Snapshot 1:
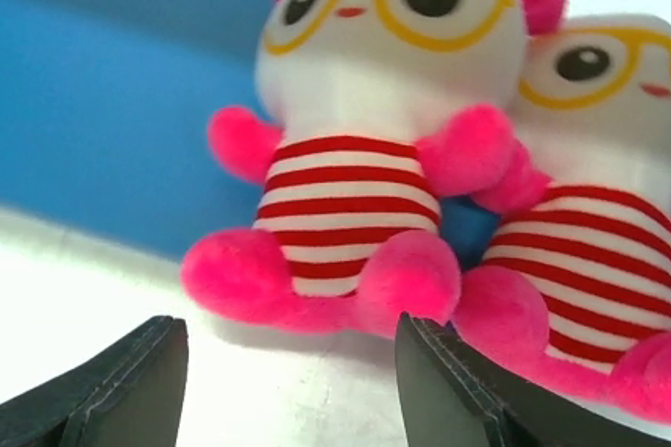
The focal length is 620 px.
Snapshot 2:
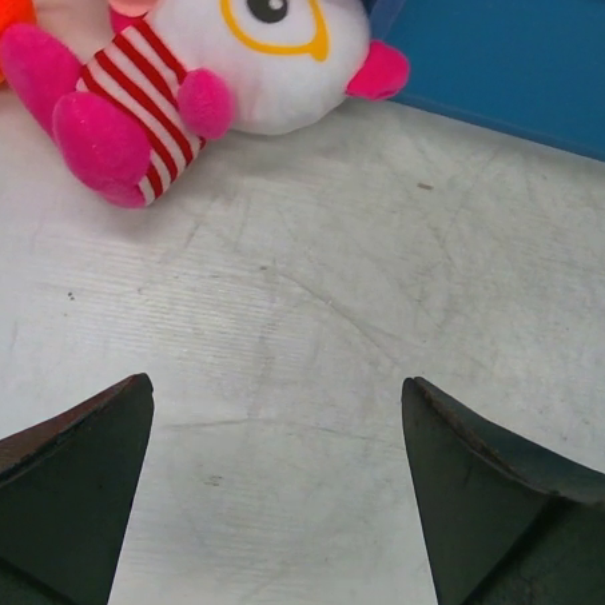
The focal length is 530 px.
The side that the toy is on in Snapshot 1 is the right.
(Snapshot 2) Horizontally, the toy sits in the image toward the left.
